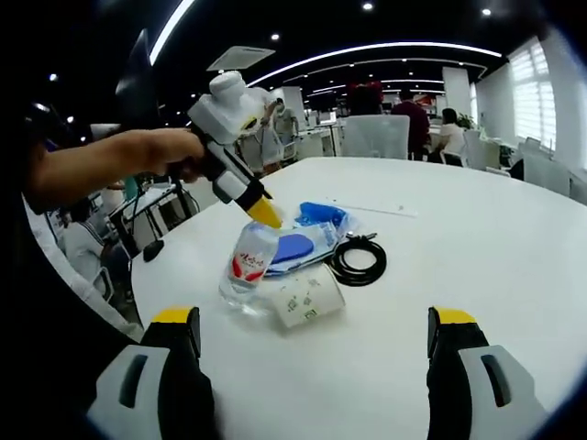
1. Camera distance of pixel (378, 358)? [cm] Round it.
roughly 19 centimetres
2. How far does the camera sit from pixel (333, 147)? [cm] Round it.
roughly 394 centimetres
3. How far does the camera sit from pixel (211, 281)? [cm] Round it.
roughly 36 centimetres
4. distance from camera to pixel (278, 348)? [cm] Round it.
roughly 23 centimetres
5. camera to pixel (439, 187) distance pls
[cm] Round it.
roughly 59 centimetres
